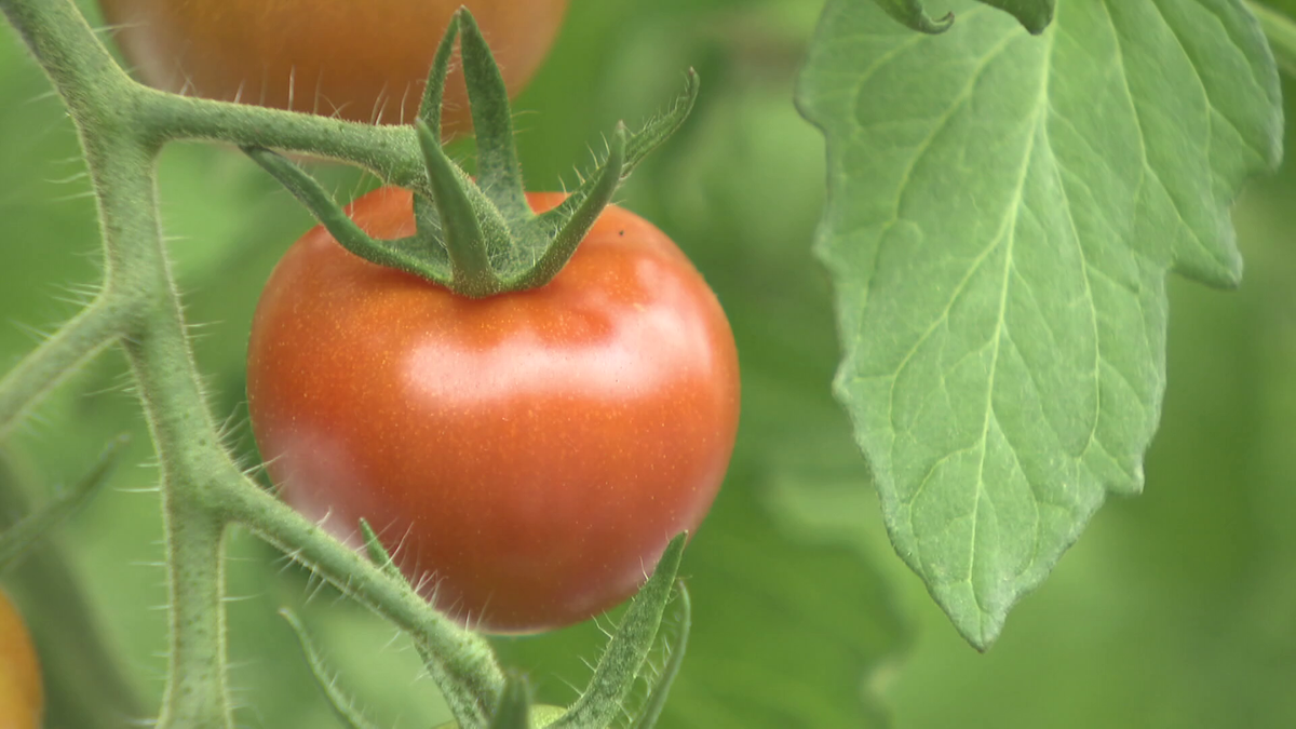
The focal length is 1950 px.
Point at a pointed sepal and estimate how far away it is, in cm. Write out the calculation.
Pixel: (342, 219)
Opposite edges: (244, 149), (446, 284)
Span in pixels = √((446 − 244)² + (284 − 149)²) = 243 px
Actual span ≈ 2.0 cm
Depth = focal length × actual span / span in pixels = 1950 × 2.0 / 243 = 16.0 cm
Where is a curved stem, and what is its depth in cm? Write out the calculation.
Pixel: (381, 595)
Opposite edges: (223, 484), (498, 694)
Span in pixels = √((498 − 223)² + (694 − 484)²) = 346 px
Actual span ≈ 2.8 cm
Depth = focal length × actual span / span in pixels = 1950 × 2.8 / 346 = 15.8 cm
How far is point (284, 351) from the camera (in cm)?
17.9
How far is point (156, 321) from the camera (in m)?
0.16
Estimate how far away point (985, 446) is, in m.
0.19
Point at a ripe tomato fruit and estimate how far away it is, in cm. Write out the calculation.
Pixel: (500, 414)
Opposite edges: (247, 375), (730, 449)
Span in pixels = √((730 − 247)² + (449 − 375)²) = 489 px
Actual span ≈ 4.4 cm
Depth = focal length × actual span / span in pixels = 1950 × 4.4 / 489 = 17.5 cm
